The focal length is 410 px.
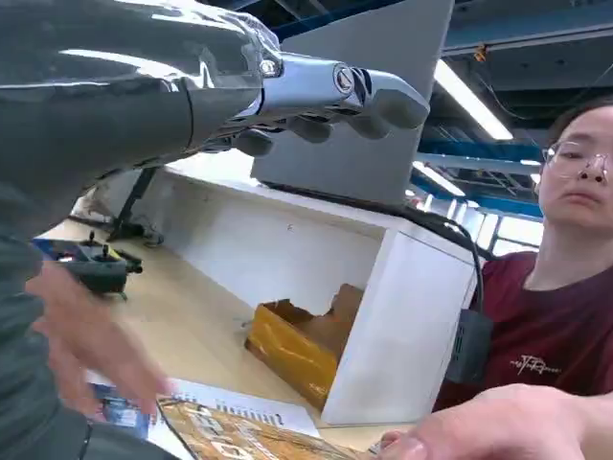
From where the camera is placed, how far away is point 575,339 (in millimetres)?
583

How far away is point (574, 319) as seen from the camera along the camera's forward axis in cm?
59.0

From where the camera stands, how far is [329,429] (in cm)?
44.9

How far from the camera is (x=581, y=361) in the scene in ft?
1.869

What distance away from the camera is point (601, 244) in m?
0.600

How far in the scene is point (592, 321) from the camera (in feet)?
1.892

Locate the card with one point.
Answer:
(237, 435)
